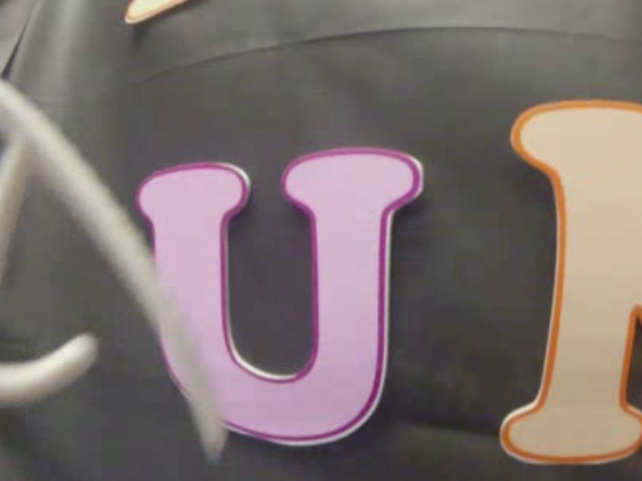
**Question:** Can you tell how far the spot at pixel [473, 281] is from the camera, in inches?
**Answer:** Maybe 14.5 in.

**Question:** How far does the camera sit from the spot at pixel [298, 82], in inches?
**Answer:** Estimated at 17.9 in.

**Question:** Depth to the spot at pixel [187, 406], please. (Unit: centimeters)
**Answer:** About 47.8 cm.

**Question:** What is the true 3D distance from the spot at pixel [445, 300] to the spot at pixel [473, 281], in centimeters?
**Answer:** Roughly 2.8 cm in a straight line.

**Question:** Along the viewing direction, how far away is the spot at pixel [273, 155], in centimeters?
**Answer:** Maybe 45.4 cm.

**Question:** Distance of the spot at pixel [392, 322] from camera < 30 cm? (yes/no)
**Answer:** no

